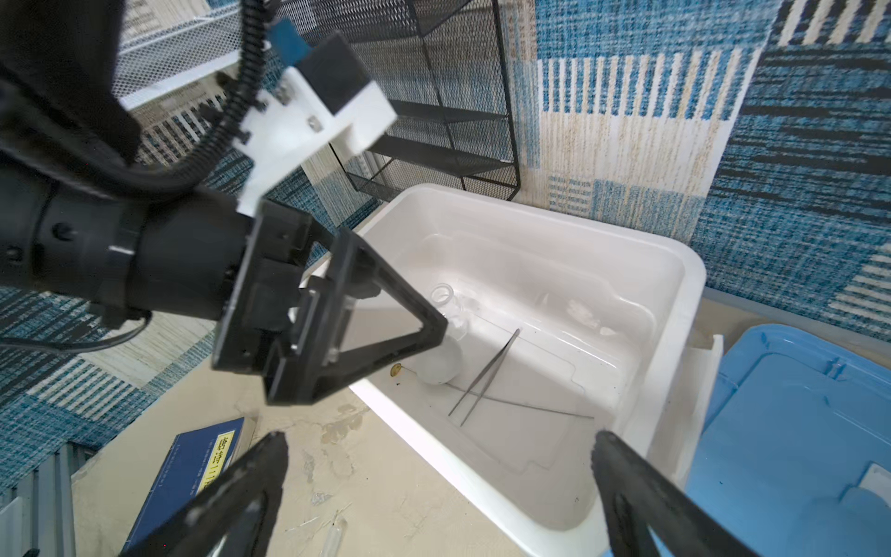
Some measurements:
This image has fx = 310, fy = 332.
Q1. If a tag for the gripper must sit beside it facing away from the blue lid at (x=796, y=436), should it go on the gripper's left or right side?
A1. left

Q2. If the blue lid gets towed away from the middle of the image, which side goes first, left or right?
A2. right

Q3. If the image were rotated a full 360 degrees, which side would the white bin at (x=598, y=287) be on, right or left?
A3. right

